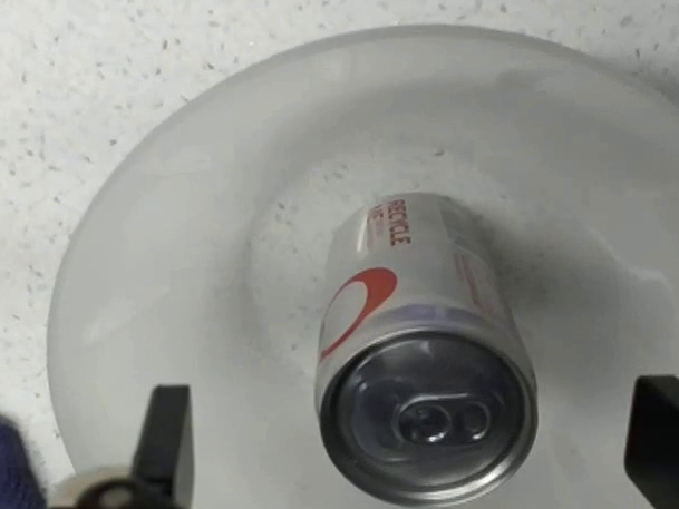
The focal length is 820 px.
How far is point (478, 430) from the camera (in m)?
0.210
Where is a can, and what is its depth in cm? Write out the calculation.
Location: (426, 390)
Opposite edges: (318, 349), (524, 349)
Apparent size = 524 - 318 = 206 px
Physical size ~ 5.3 cm
Distance = focal length * physical size / apparent size = 820 * 5.3 / 206 = 21.1 cm
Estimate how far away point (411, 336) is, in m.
0.201
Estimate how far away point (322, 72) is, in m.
0.193
